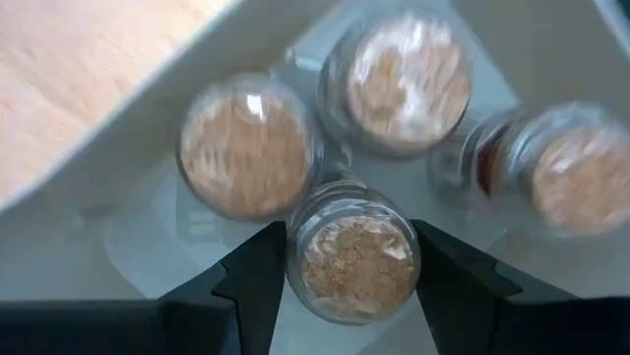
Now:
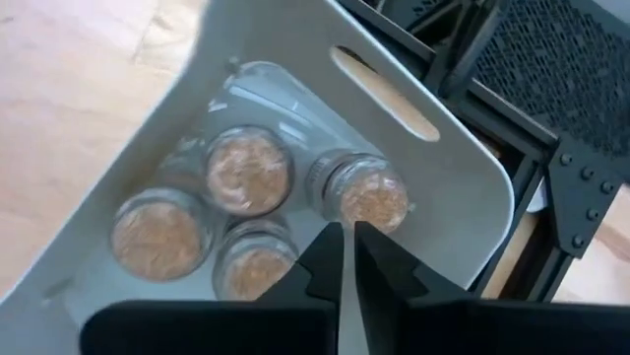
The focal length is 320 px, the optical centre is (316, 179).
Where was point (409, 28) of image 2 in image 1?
out of view
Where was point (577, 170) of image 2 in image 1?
out of view
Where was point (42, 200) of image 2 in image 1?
[103, 99]
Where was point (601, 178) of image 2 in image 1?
out of view
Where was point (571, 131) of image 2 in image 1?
out of view
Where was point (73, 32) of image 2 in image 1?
out of view
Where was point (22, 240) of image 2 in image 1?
[71, 142]
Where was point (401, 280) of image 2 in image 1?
on the gripper
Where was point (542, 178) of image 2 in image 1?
out of view
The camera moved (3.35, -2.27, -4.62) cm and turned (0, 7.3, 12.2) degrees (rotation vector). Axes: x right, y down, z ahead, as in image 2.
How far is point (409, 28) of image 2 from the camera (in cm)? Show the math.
Match in image 1: out of view, so can't triangulate
Depth by eye: about 17.5 cm
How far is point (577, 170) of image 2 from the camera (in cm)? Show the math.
Match in image 1: out of view, so can't triangulate
Depth by eye: about 20.0 cm
